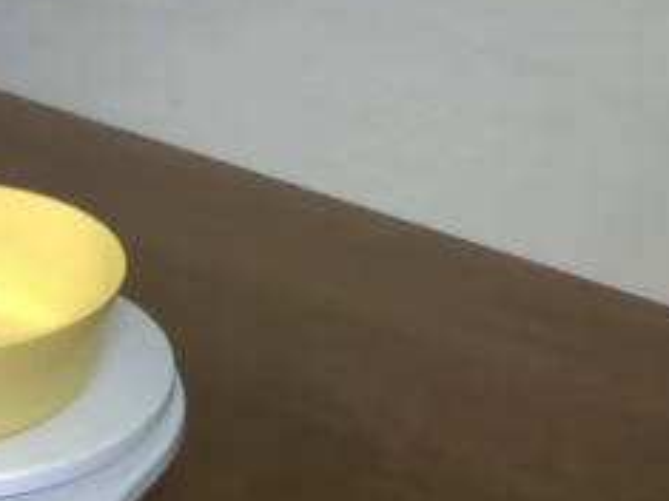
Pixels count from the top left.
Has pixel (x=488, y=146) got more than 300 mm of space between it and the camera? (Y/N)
Y
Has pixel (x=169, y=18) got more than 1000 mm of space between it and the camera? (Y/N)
N
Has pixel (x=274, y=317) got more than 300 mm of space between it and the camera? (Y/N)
Y
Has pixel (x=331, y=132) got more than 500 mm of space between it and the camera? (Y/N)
Y
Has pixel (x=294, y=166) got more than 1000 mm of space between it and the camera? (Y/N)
N
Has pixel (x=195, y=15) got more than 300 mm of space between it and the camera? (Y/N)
Y
